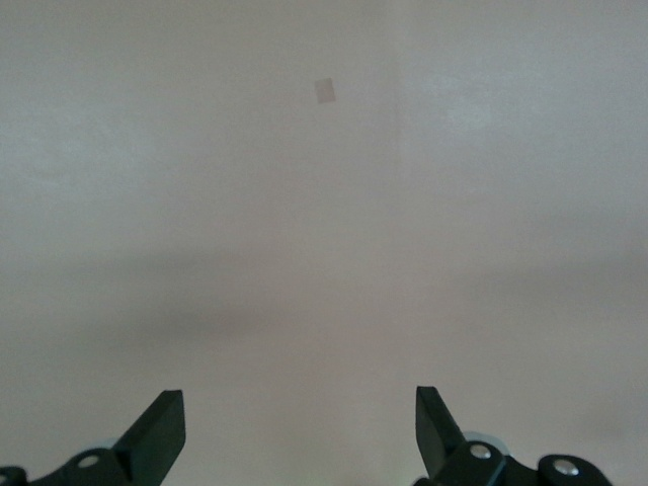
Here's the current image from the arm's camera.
Looking at this photo, would you say the spot at pixel <335, 464> is nearer to the camera than the spot at pixel <371, 189>?
nope
Say whether the spot at pixel <295, 365> is located less than 50 in from the camera that shot this.
yep
Looking at this photo, what's the depth of the spot at pixel <400, 459>? Use a full sentence.
From the lens, the spot at pixel <400, 459> is about 25.0 in away.
In this picture, how far from the camera is the spot at pixel <475, 86>? Use a full sentence.
Looking through the camera, the spot at pixel <475, 86> is about 20.6 in away.
Give me the range from the camera to the spot at pixel <255, 455>. Use a full sentence.
The distance between the lens and the spot at pixel <255, 455> is 24.4 in.
Let me know the depth of the spot at pixel <221, 263>. Use a full sentence.
The spot at pixel <221, 263> appears at a camera distance of 22.0 in.
what's the real distance the spot at pixel <371, 189> to the spot at pixel <295, 365>
Use a full sentence.
The straight-line distance between the spot at pixel <371, 189> and the spot at pixel <295, 365> is 11.2 in.
